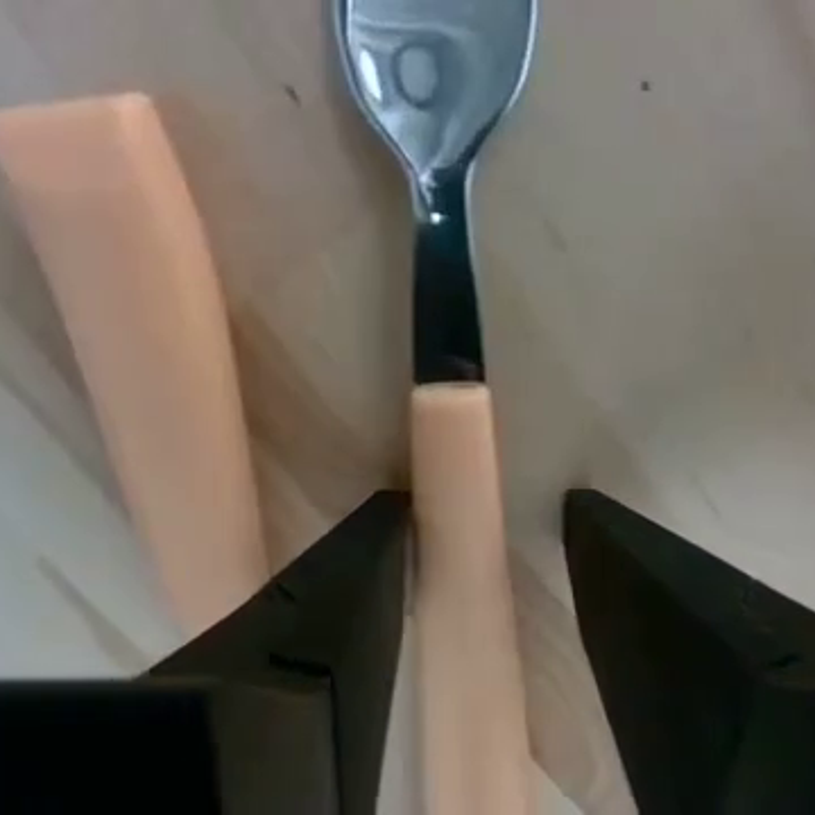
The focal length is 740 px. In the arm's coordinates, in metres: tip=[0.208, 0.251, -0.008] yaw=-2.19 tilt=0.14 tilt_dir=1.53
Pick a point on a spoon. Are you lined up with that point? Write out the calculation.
Spoon: pixel (440, 227)
Going straight down, the gripper lands at: (510, 530)
Offset right in the image ≈ -0.009 m
Offset up in the image ≈ 0.046 m
Image right, in the arm's axes = (cos(yaw), sin(yaw)) = (cos(-2.19), sin(-2.19)) = (-0.580, -0.814)
Image up, in the arm's axes = (-sin(yaw), cos(yaw)) = (0.814, -0.580)
Move = offset right × image right + offset up × image up = -0.009 × (-0.580, -0.814) + 0.046 × (0.814, -0.580) = (0.043, -0.019) m
Goal = tip + move = (0.208, 0.251) + (0.043, -0.019) = (0.251, 0.232) m
Length of the move = √(0.043² + (-0.019)²) = 0.047 m
Lined up (within 0.02 m)? 0.047 ≥ 0.02, so no
